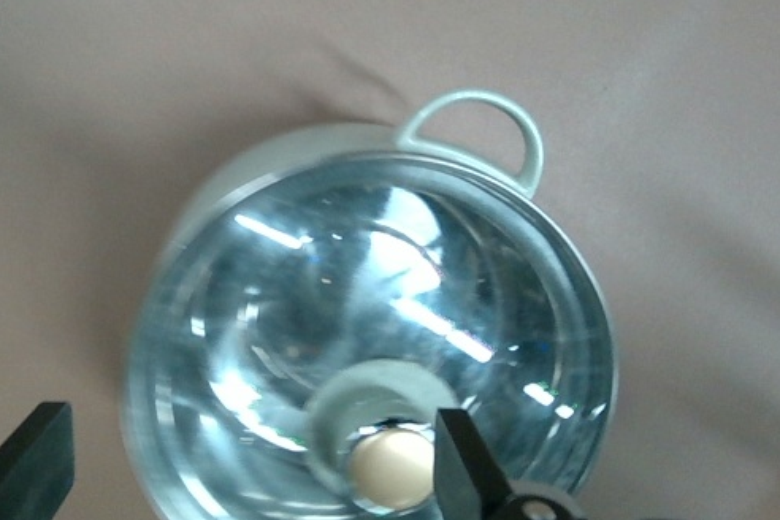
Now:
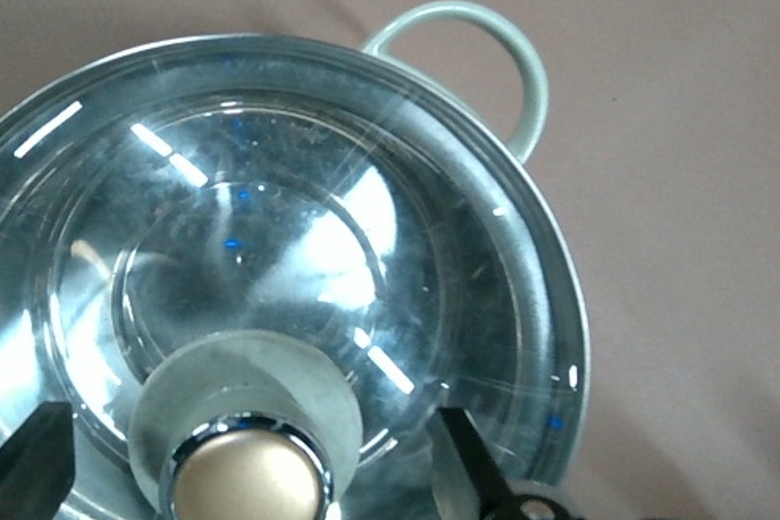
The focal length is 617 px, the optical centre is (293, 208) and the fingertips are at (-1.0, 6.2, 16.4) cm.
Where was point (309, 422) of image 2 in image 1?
[421, 413]
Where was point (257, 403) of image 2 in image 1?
[386, 410]
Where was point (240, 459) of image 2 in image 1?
[386, 448]
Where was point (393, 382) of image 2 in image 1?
[473, 357]
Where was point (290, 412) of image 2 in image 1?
[408, 411]
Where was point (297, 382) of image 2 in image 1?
[407, 389]
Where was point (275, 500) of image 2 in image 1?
[412, 469]
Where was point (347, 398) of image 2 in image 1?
[443, 390]
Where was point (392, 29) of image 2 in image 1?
[420, 117]
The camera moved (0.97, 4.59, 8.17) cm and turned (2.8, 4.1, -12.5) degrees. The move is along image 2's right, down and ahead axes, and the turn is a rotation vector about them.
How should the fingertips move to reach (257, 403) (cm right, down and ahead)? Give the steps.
In image 1: (386, 410)
Lens distortion: small
Corrected for the turn = (386, 410) rotated by (-2.8, -4.1, 12.5) degrees = (293, 453)
Disparity in y = 453 - 403 = 50 px
Pixels from centre = 453 - 208 = 245 px
Depth = (focal length · move down - pixels from centre · move ahead) / disparity = (617 · 4.59 - 245 · 8.17) / 50 = (2832.03 - 2001.65) / 50 = 830.38 / 50 = 16.6 cm
Right of the camera = (x - centre x) · depth / focal length = (257 - 293) · 16.6 / 617 = -1.0 cm
Down from the camera = (y - centre y) · depth / focal length = (403 - 208) · 16.6 / 617 = 5.2 cm
From the fingertips = (right, down, depth) - fingertips = (-1.0, 5.2, 16.6) - (-1.0, 6.2, 16.4) = (0.0, -1.0, 0.2) cm
Between the fingers? yes
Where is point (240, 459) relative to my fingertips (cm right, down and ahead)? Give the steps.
In image 1: (386, 448)
Lens distortion: small
Corrected for the turn = (386, 448) rotated by (-2.8, -4.1, 12.5) degrees = (285, 492)
Disparity in x = 285 - 240 = 45 px
Pixels from centre = 285 - 293 = -8 px
Depth = (focal length · move right - pixels from centre · move ahead) / disparity = (617 · 0.97 - (-8) · 8.17) / 45 = (598.49 - (-65.36)) / 45 = 663.85 / 45 = 14.8 cm
Right of the camera = (x - centre x) · depth / focal length = (240 - 293) · 14.8 / 617 = -1.3 cm
Down from the camera = (y - centre y) · depth / focal length = (459 - 208) · 14.8 / 617 = 6.0 cm
From the fingertips = (right, down, depth) - fingertips = (-1.3, 6.0, 14.8) - (-1.0, 6.2, 16.4) = (-0.3, -0.2, -1.6) cm
Between the fingers? yes
